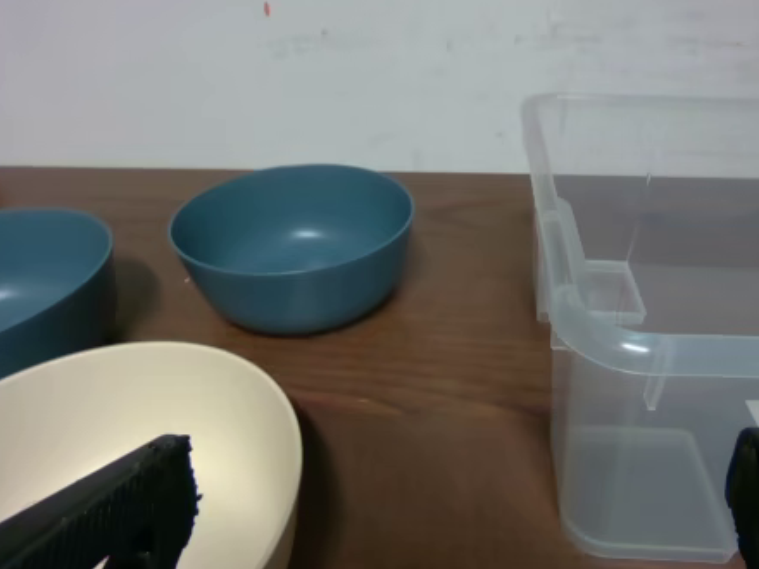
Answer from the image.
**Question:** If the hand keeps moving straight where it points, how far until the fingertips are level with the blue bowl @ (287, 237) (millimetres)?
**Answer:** 358

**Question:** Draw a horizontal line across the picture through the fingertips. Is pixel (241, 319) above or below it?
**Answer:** above

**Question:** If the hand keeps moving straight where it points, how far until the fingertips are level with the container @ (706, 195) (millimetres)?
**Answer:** 317

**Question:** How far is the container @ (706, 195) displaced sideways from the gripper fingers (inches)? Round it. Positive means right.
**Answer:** 7

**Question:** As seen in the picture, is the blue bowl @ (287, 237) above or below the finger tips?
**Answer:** above

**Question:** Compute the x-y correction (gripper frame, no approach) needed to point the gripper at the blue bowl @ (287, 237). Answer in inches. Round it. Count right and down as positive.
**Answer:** -5, 4

